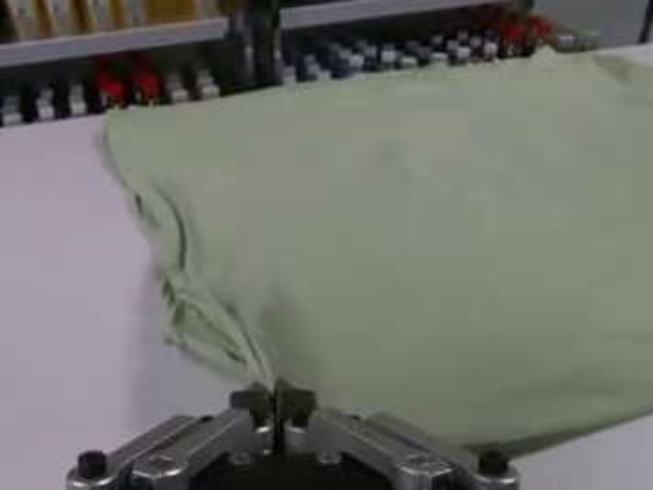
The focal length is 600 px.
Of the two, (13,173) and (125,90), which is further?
(125,90)

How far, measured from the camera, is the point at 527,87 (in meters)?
0.623

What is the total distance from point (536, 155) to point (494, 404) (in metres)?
0.270

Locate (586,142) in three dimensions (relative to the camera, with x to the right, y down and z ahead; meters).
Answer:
(0.206, -0.083, 0.519)

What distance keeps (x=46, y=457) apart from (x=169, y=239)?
16.3 cm

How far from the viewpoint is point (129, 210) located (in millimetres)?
429

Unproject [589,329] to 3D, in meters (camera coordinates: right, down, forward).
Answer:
(0.132, 0.043, 0.328)

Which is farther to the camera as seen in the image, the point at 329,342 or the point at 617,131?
the point at 617,131

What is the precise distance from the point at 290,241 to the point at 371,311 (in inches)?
3.19

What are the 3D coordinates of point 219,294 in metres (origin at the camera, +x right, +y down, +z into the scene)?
(-0.062, 0.028, 0.338)

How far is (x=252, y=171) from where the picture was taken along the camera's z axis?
46.7cm

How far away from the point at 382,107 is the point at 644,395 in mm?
356

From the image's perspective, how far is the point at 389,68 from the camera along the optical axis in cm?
145.0

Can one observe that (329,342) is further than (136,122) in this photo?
No

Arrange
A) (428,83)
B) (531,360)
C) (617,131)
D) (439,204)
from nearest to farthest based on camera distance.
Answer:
(531,360) → (439,204) → (617,131) → (428,83)

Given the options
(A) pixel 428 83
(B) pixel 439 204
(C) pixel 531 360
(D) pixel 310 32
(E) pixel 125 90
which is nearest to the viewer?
(C) pixel 531 360

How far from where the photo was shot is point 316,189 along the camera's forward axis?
44.4cm

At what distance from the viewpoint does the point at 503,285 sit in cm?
35.5

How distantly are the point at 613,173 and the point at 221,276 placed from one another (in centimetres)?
30.7

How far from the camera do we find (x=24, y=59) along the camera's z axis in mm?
1112

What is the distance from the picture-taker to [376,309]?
33.5 centimetres

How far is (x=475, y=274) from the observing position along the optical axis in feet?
1.188

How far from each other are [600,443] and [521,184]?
8.74 inches
